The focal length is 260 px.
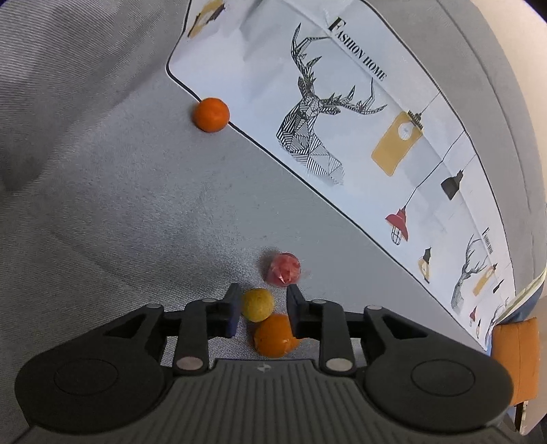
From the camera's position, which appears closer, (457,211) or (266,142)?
(266,142)

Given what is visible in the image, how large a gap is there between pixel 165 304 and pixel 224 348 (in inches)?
2.16

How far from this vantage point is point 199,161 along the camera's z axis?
0.227 metres

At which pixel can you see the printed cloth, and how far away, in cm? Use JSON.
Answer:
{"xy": [342, 113], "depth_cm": 34.8}

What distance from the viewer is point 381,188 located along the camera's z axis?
1.300 ft

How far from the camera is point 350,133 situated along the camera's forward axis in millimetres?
360

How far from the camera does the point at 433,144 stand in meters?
0.377

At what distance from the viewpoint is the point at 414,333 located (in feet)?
0.231

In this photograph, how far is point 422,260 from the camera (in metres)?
0.459

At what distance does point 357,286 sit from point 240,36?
15.17 inches

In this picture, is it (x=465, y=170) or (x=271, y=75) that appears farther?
(x=465, y=170)

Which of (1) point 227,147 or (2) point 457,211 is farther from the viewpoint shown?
(2) point 457,211

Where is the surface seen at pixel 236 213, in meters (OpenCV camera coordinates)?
(-0.028, -0.013, 0.232)

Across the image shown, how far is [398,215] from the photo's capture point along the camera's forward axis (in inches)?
16.41

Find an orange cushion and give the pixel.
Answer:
(515, 348)

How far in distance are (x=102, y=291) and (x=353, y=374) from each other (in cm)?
15.5

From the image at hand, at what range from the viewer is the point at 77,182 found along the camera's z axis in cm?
14.9

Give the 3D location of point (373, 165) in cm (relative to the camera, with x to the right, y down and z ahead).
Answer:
(17.4, -10.3, 38.2)

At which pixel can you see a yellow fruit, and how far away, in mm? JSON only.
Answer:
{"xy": [257, 304], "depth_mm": 189}

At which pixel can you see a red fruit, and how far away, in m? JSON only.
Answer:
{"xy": [284, 269], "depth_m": 0.215}

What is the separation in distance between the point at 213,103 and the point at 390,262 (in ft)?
1.148
